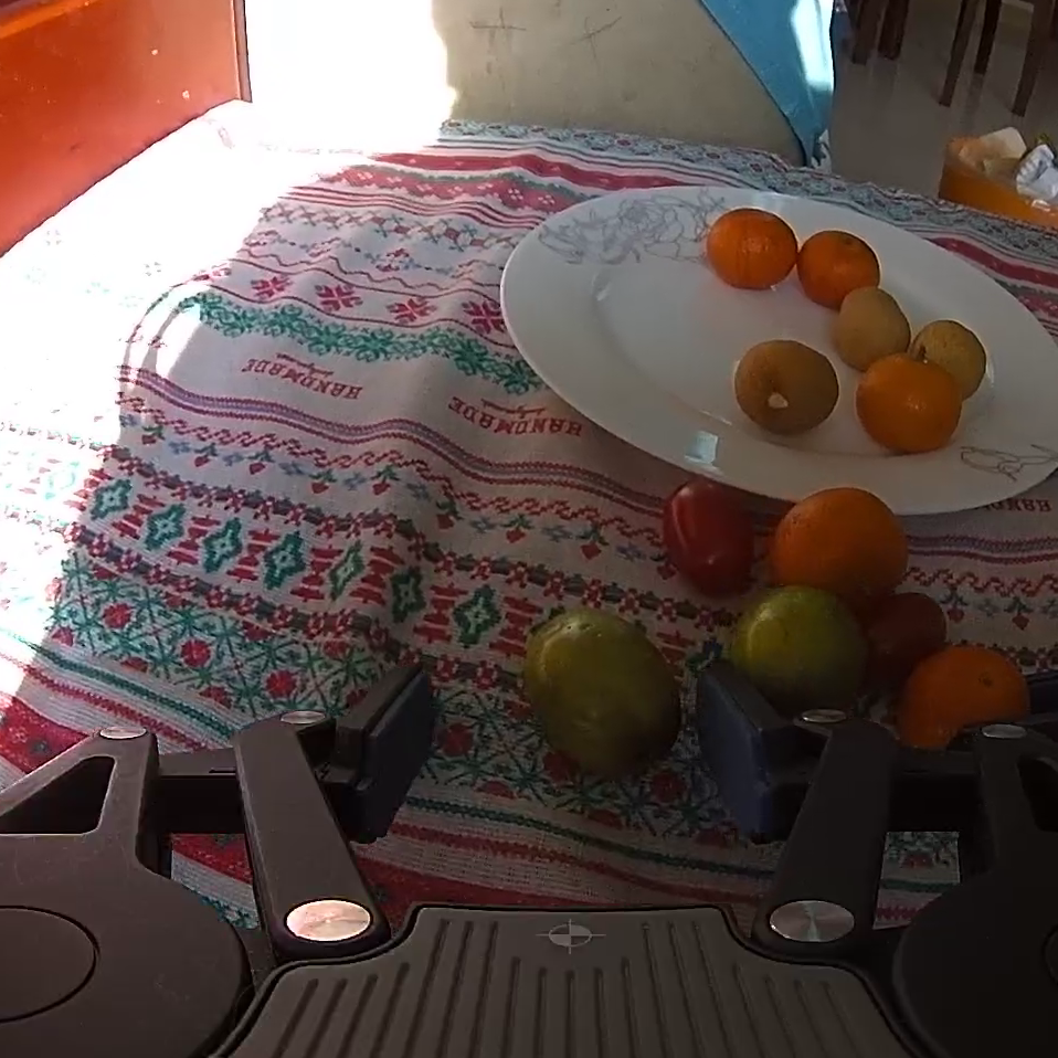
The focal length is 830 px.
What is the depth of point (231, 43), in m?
0.38
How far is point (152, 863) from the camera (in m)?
0.07
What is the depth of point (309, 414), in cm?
22.8
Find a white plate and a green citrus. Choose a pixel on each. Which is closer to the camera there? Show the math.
White plate: at (638, 339), depth ≈ 26.5 cm
Green citrus: at (602, 693), depth ≈ 15.0 cm
Depths: 15.0 < 26.5
Answer: green citrus
